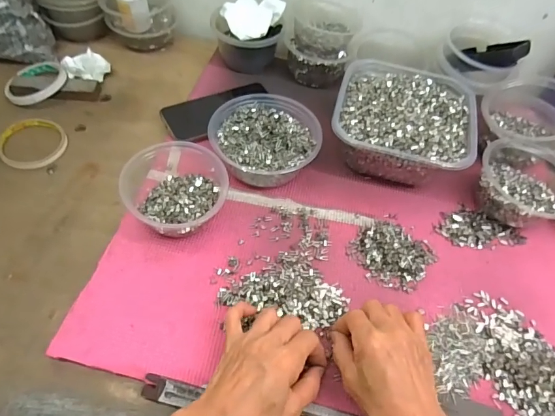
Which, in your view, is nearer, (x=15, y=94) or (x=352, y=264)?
(x=352, y=264)

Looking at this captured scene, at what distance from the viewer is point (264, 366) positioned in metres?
0.309

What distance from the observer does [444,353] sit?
389 millimetres

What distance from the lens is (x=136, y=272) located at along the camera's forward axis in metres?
0.421

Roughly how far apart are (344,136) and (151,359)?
31.8 cm

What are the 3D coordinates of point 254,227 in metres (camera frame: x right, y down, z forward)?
(-0.027, 0.023, 0.462)

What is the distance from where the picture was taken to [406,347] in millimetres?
319

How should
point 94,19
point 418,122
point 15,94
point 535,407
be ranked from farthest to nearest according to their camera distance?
point 94,19 → point 15,94 → point 418,122 → point 535,407

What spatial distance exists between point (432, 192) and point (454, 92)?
0.459 feet

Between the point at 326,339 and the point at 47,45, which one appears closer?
the point at 326,339

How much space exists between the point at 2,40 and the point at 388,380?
68.9cm

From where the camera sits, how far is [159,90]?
2.000 feet

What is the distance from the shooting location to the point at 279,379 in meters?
0.307

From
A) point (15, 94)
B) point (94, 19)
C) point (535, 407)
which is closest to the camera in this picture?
point (535, 407)

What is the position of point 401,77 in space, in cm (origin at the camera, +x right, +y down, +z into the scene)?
(17.0, -18.0, 53.7)

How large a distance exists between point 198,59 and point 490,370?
60.5 cm

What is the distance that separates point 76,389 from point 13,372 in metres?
0.061

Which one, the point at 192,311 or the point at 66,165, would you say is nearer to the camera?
the point at 192,311

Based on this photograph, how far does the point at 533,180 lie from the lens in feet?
1.596

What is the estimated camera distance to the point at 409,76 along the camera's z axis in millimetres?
536

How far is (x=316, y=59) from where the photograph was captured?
1.928 feet

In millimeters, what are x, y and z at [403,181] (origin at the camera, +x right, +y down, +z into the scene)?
(162, -34, 501)

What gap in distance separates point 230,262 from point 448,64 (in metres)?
0.421
